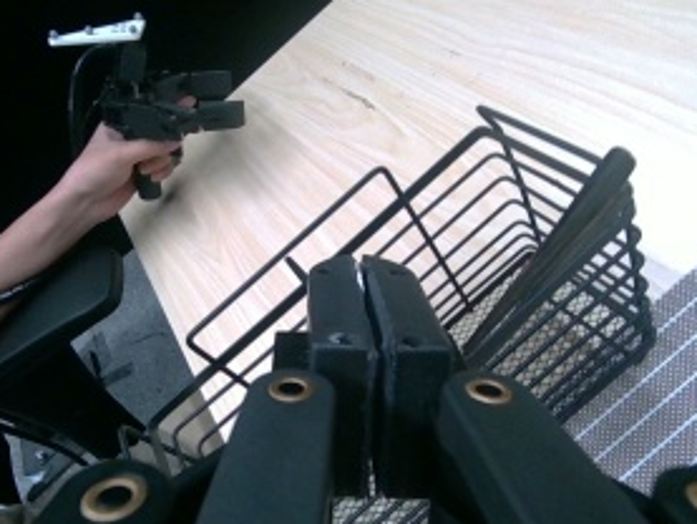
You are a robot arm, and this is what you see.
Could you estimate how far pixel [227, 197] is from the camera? Somewhere near 52.6 centimetres.
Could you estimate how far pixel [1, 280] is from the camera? Somewhere near 48.2 centimetres.
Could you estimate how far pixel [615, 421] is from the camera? Somewhere near 27.8 centimetres.
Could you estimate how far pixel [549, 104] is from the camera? Somewhere near 40.6 centimetres.
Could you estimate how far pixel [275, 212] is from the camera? Somewhere near 48.0 centimetres.
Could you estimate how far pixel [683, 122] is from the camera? Somewhere near 35.1 centimetres.
